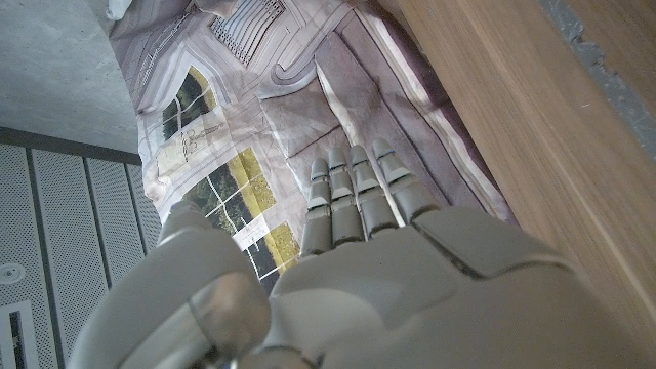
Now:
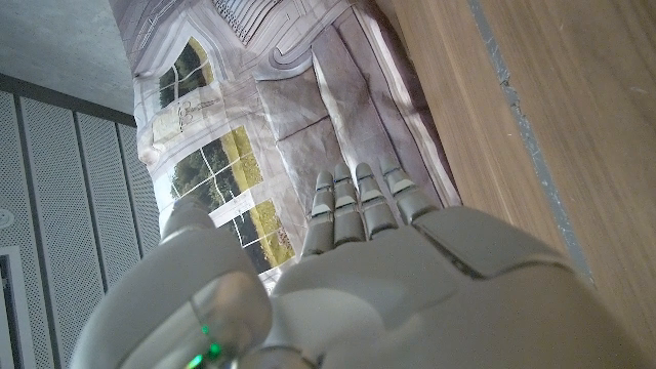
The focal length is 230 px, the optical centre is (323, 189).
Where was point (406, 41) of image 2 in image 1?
[416, 35]
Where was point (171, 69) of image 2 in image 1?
[173, 101]
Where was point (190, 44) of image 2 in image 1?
[190, 73]
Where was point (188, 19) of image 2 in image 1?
[186, 49]
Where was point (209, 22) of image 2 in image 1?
[208, 48]
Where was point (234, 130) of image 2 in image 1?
[241, 153]
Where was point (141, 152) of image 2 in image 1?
[147, 188]
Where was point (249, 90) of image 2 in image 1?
[253, 110]
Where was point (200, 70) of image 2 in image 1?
[202, 97]
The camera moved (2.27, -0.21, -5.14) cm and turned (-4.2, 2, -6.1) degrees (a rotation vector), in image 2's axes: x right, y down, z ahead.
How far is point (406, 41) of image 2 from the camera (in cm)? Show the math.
Match in image 1: (416, 35)
Lens distortion: small, but non-square pixels can throw off triangulation
Depth: about 52.0 cm
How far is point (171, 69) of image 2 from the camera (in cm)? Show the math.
Match in image 1: (173, 101)
Lens distortion: small, but non-square pixels can throw off triangulation
Depth: about 74.2 cm
